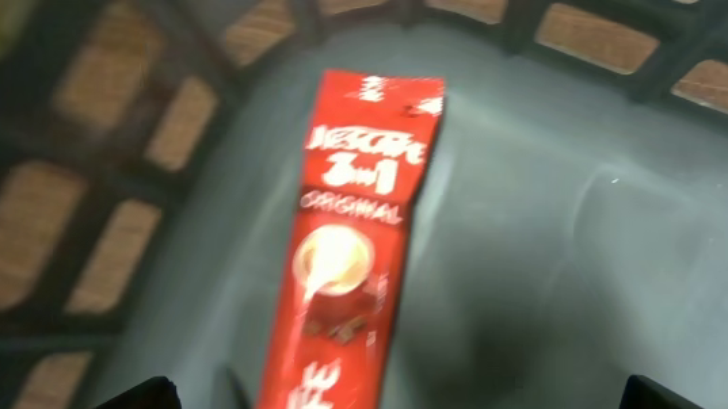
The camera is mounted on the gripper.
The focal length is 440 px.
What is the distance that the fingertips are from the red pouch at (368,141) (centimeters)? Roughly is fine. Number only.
7
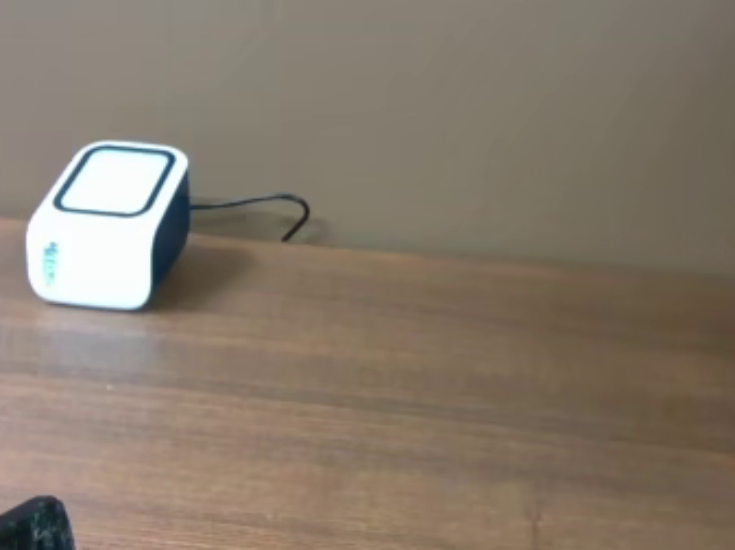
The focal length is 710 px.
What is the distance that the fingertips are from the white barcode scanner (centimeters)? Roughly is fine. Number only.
45
